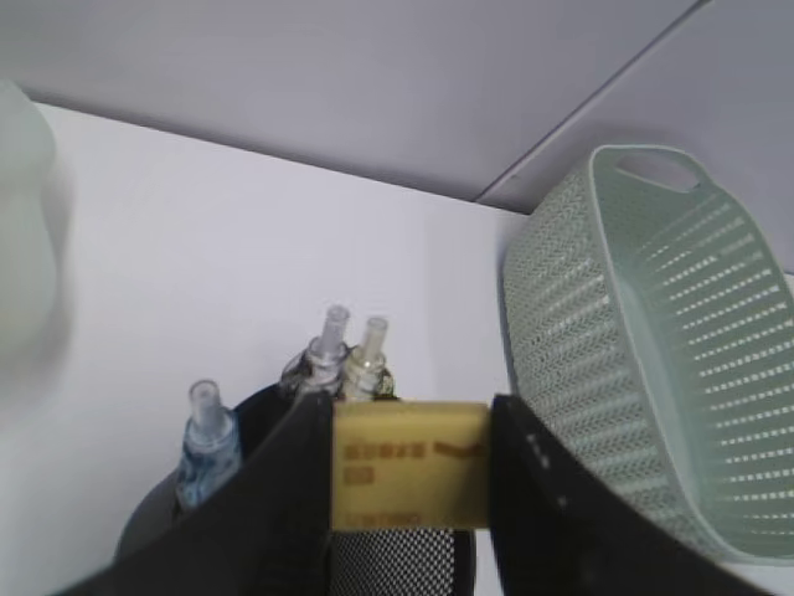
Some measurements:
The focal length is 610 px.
foreground pick, the basket vs the bottle at (211, 462) - The bottle.
viewer distance to the small yellow rectangular eraser - 10.1 centimetres.
estimated 3D distance, the small yellow rectangular eraser at (410, 460) to the basket at (649, 304) - 36.7 centimetres.
the small yellow rectangular eraser width estimate - 2.6 centimetres.
